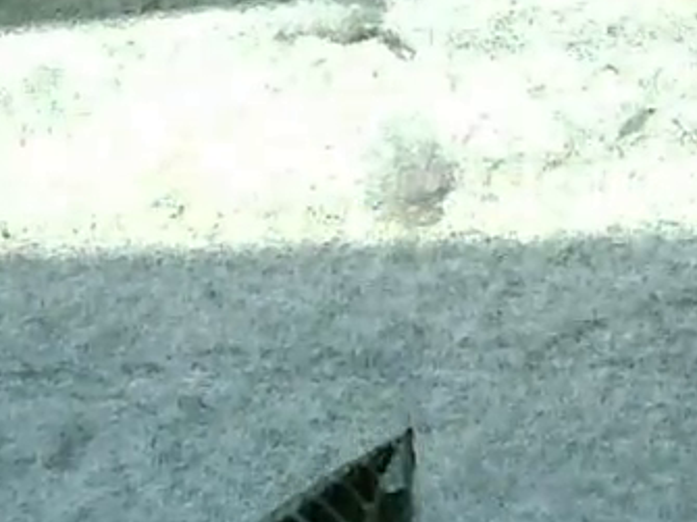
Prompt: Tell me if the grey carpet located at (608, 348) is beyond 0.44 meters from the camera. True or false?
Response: false

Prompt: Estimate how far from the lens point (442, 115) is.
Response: approx. 0.279 meters

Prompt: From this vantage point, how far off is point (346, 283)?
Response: approx. 0.255 meters

